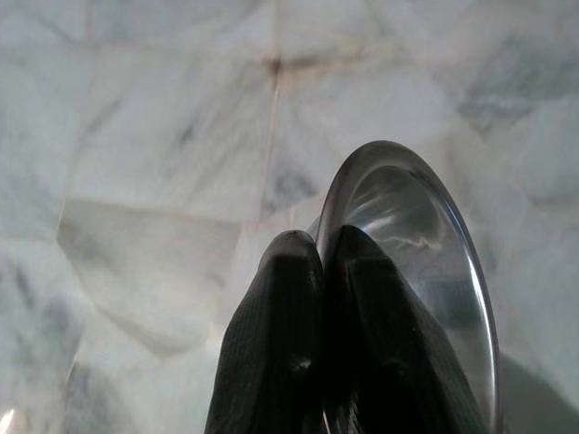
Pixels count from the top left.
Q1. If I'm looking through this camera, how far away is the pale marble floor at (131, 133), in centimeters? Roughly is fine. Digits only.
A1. 79

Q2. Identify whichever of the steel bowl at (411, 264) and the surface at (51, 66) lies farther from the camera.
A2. surface at (51, 66)

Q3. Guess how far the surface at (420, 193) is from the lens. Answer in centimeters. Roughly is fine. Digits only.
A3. 16

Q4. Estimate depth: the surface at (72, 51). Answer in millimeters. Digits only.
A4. 826

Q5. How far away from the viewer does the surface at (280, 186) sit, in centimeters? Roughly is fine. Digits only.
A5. 72

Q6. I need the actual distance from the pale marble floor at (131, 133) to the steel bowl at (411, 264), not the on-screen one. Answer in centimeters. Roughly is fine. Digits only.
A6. 75

